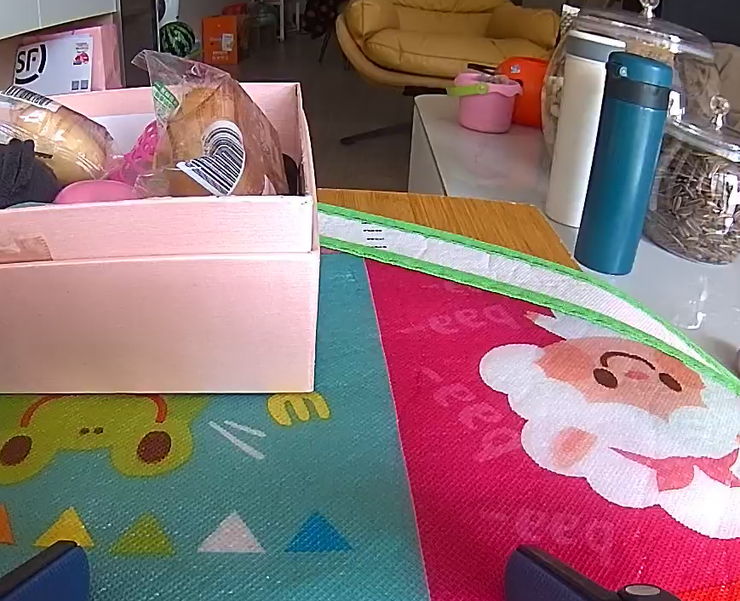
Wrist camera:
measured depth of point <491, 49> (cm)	190
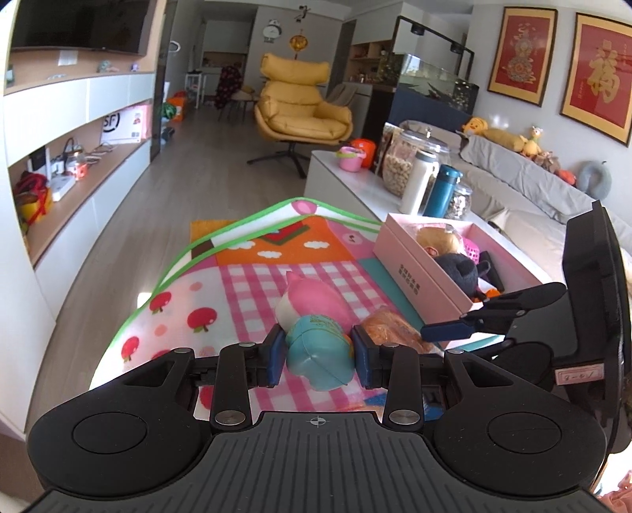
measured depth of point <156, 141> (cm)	212
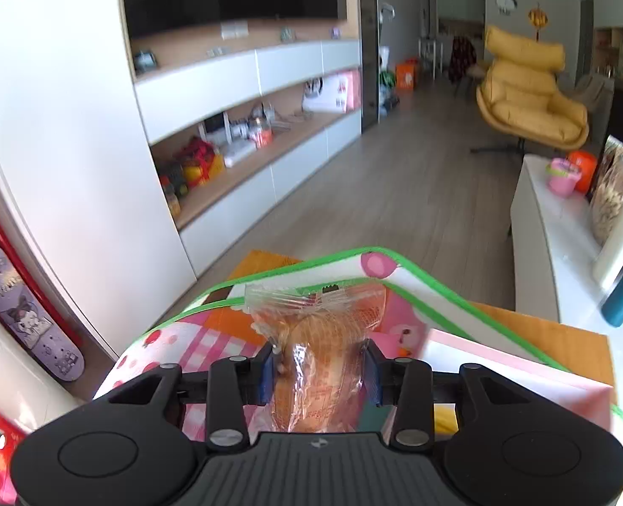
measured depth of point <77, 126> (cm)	59
